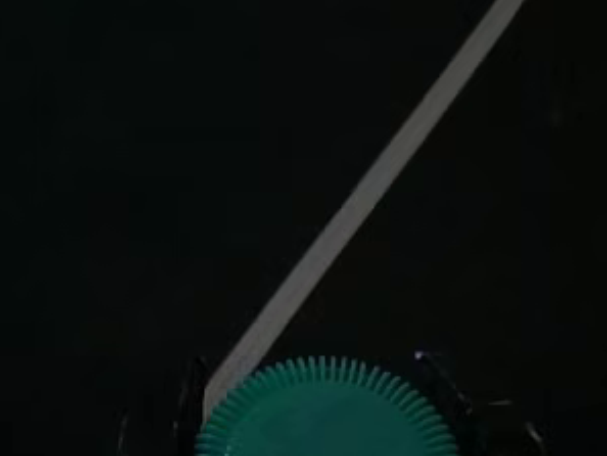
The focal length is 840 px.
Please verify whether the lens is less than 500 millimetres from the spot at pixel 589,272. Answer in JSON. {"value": false}
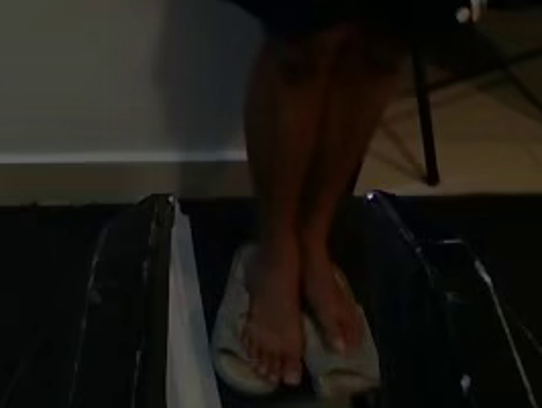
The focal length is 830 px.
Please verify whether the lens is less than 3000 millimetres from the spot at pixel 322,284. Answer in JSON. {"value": true}
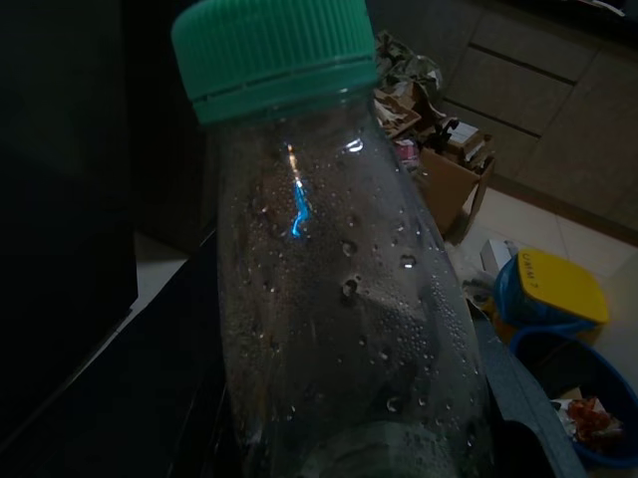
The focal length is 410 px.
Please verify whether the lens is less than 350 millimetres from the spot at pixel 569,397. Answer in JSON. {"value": false}
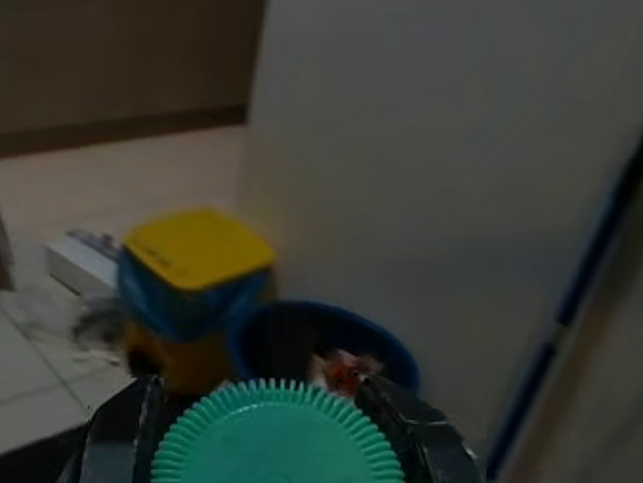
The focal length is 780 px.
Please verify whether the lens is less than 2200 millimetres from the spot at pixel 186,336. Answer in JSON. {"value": true}
